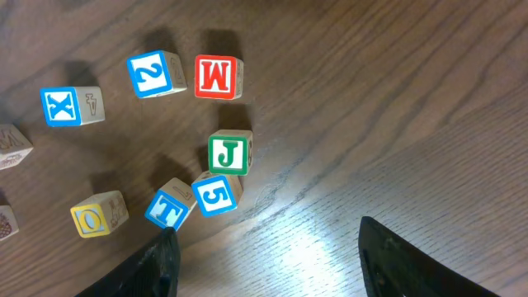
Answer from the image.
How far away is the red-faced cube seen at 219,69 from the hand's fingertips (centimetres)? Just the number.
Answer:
13.5
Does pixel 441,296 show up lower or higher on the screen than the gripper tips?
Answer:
lower
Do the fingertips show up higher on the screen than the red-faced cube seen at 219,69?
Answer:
no
